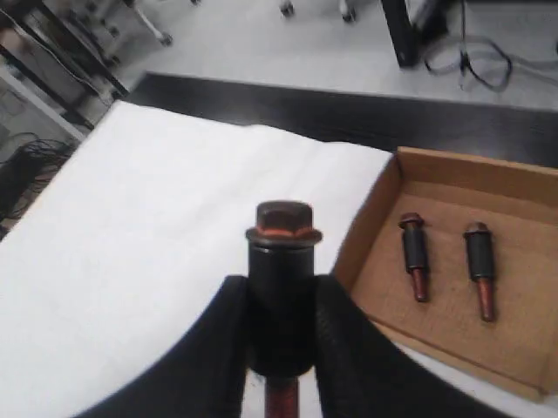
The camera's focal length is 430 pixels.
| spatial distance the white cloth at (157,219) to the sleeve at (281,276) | 15.0 in |
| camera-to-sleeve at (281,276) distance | 4.0 in |
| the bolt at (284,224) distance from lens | 4.1 in |
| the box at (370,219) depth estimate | 13.8 in |
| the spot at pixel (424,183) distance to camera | 13.9 in |
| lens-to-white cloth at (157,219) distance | 18.1 in |
